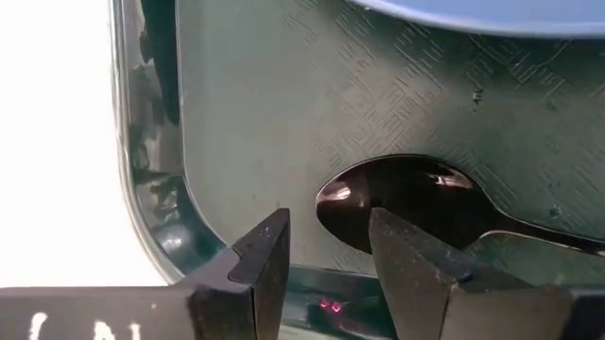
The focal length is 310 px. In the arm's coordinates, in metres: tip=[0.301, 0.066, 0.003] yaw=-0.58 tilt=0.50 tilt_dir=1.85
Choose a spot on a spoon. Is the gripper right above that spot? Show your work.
Spoon: at (410, 184)
Where the gripper would land: (346, 217)
Error right in the picture ≈ 0.025 m
Error up in the picture ≈ 0.014 m
Picture right, in the arm's axes = (cos(yaw), sin(yaw)) = (cos(-0.58), sin(-0.58)) = (0.836, -0.548)
Picture up, in the arm's axes = (-sin(yaw), cos(yaw)) = (0.548, 0.836)
Move = error right × picture right + error up × picture up = 0.025 × (0.836, -0.548) + 0.014 × (0.548, 0.836) = (0.029, -0.002) m
Target = tip + move = (0.301, 0.066) + (0.029, -0.002) = (0.330, 0.064) m
Distance to move = √(0.029² + (-0.002)²) = 0.029 m
Lined up (within 0.02 m)? 0.029 ≥ 0.02, so no
